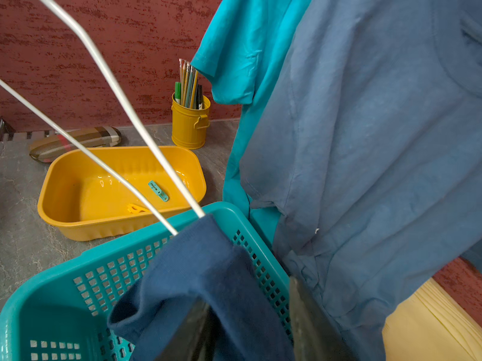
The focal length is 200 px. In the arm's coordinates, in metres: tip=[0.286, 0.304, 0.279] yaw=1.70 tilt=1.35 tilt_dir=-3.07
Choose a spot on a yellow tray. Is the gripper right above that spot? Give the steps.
Yellow tray: at (84, 201)
Where the gripper would land: (252, 292)
Offset right in the image ≈ -0.259 m
Offset up in the image ≈ 0.220 m
Image right, in the arm's axes = (cos(yaw), sin(yaw)) = (cos(1.70), sin(1.70)) = (-0.129, 0.992)
Image up, in the arm's axes = (-sin(yaw), cos(yaw)) = (-0.992, -0.129)
Move = offset right * image right + offset up * image up = -0.259 * (-0.129, 0.992) + 0.220 * (-0.992, -0.129) = (-0.185, -0.285) m
Target = tip + move = (0.286, 0.304) + (-0.185, -0.285) = (0.101, 0.019) m
Length of the move = sqrt((-0.185)^2 + (-0.285)^2) = 0.340 m
Lined up (within 0.02 m)? 0.340 >= 0.02, so no
